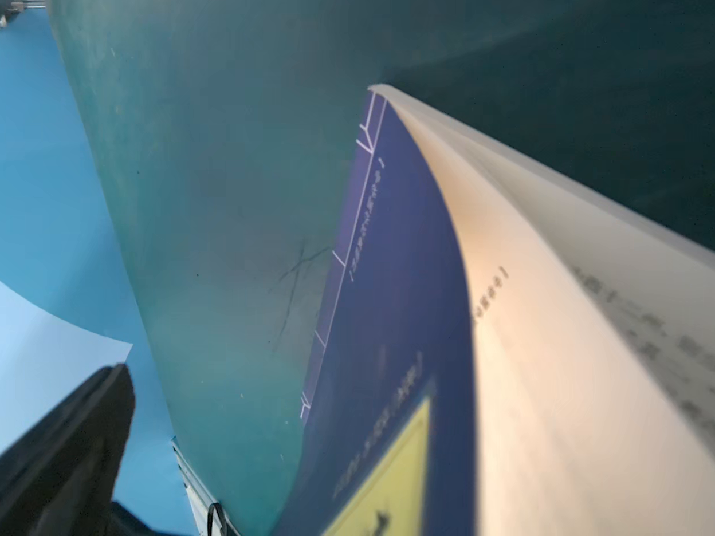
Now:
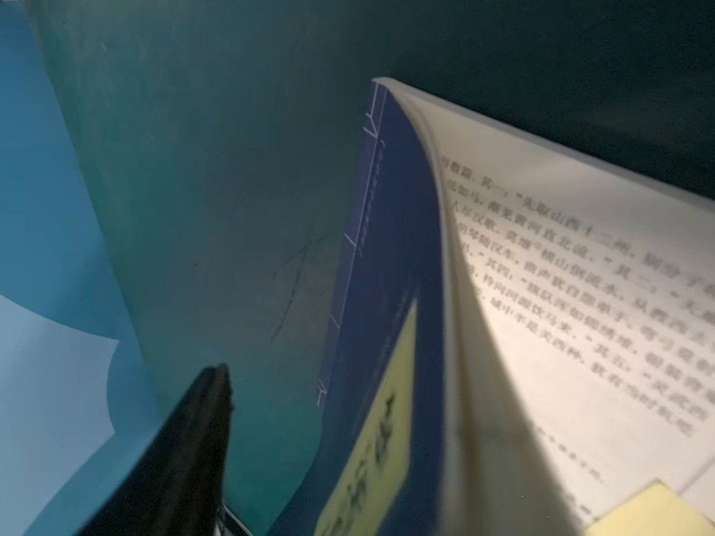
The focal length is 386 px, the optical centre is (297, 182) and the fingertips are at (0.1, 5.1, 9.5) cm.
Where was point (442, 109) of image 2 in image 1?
[444, 126]
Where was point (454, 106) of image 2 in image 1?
[455, 122]
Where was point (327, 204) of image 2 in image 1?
[320, 218]
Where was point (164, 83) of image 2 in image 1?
[165, 87]
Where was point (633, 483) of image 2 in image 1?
out of view
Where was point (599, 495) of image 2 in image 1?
out of view
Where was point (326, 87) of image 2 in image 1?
[315, 91]
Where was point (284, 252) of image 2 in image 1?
[278, 267]
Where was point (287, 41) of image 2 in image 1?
[276, 42]
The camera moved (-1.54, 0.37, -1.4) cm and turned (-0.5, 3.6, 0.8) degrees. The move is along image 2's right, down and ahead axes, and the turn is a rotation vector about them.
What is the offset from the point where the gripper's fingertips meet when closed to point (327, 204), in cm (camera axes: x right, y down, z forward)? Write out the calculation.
In image 1: (320, 218)
Lens distortion: small
Without the rotation = (320, 218) rotated by (0.5, -3.6, -0.8) degrees = (296, 214)
Shift in x = 296 - 327 = -31 px
Pixels from centre = 296 - 297 = -1 px
Depth = (focal length × move right - pixels from centre × move ahead) / shift = (386 × (-1.54) - (-1) × (-1.4)) / (-31) = (-594.44 - 1.4) / (-31) = -595.84 / (-31) = 19.2 cm
Right of the camera = (x - centre x) × depth / focal length = (327 - 297) × 19.2 / 386 = 1.5 cm
Down from the camera = (y - centre y) × depth / focal length = (204 - 182) × 19.2 / 386 = 1.1 cm
From the fingertips = (right, down, depth) - fingertips = (1.5, 1.1, 19.2) - (0.1, 5.1, 9.5) = (1.4, -4.0, 9.7) cm
Between the fingers? no
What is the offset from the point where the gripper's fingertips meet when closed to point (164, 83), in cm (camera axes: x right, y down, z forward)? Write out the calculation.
In image 1: (165, 87)
Lens distortion: small
Without the rotation = (165, 87) rotated by (0.5, -3.6, -0.8) degrees = (136, 83)
Shift in x = 136 - 164 = -28 px
Pixels from centre = 136 - 297 = -161 px
Depth = (focal length × move right - pixels from centre × move ahead) / shift = (386 × (-1.54) - (-161) × (-1.4)) / (-28) = (-594.44 - 225.4) / (-28) = -819.84 / (-28) = 29.3 cm
Right of the camera ≈ -10.1 cm
Down from the camera ≈ -6.9 cm
From the fingertips = (right, down, depth) - fingertips = (-10.1, -6.9, 29.3) - (0.1, 5.1, 9.5) = (-10.2, -12.0, 19.8) cm
Between the fingers? no
